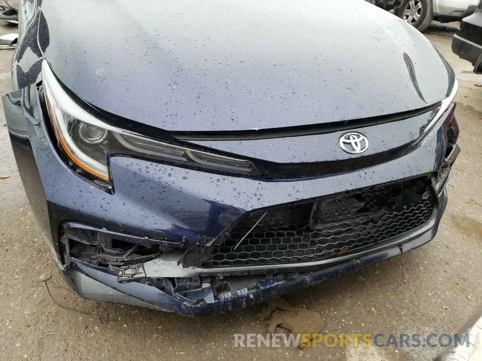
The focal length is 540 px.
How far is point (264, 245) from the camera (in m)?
1.938
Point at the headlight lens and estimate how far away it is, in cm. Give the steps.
Location: (113, 139)
Edges: (49, 116), (256, 174)
Apparent size = sqrt((256 - 49)^2 + (174 - 116)^2) = 215 px
True size ≈ 70.0 cm
Distance = focal length * true size / apparent size = 540 * 70.0 / 215 = 175.8 cm
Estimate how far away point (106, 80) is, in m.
1.817
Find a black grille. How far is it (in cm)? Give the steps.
Location: (326, 226)
Edges: (205, 263), (434, 198)
Apparent size = sqrt((434 - 205)^2 + (263 - 198)^2) = 238 px
True size ≈ 89.1 cm
Distance = focal length * true size / apparent size = 540 * 89.1 / 238 = 202.2 cm
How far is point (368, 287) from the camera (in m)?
2.389
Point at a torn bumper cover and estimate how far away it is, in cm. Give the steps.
Location: (236, 276)
Edges: (73, 288), (432, 236)
Apparent size = sqrt((432 - 73)^2 + (288 - 236)^2) = 363 px
True size ≈ 126.6 cm
Distance = focal length * true size / apparent size = 540 * 126.6 / 363 = 188.3 cm
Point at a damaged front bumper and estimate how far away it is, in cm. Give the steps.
Location: (219, 217)
Edges: (40, 220), (438, 220)
Apparent size = 438 - 40 = 398 px
True size ≈ 136.4 cm
Distance = focal length * true size / apparent size = 540 * 136.4 / 398 = 185.1 cm
